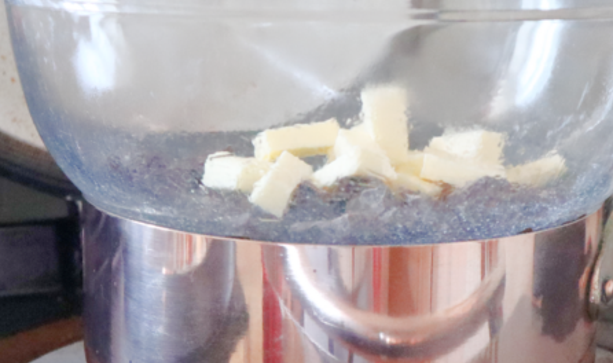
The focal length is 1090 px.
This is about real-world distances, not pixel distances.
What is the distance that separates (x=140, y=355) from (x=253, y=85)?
0.11 m

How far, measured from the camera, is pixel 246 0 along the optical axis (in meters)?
0.36

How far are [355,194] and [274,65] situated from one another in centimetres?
6

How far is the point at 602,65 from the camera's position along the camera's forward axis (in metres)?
0.40

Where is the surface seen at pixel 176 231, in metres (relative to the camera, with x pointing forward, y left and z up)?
(0.41, 0.05, -0.02)

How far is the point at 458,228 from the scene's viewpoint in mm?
400

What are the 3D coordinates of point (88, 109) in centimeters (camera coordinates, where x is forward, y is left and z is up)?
(42, 8, 3)

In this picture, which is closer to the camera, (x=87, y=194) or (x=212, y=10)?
(x=212, y=10)

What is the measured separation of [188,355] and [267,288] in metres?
0.04

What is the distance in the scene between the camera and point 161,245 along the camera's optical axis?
0.41m

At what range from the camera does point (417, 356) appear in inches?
15.7

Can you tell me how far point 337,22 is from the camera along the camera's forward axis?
37 centimetres

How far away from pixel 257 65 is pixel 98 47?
0.06 metres

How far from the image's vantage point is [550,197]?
0.42 meters

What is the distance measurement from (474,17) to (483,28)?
0.04ft

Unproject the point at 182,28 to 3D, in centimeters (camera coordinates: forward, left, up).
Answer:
(38, 4, 5)

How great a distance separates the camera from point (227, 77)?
15.7 inches

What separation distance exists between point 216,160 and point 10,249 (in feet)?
0.95

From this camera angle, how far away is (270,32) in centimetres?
38
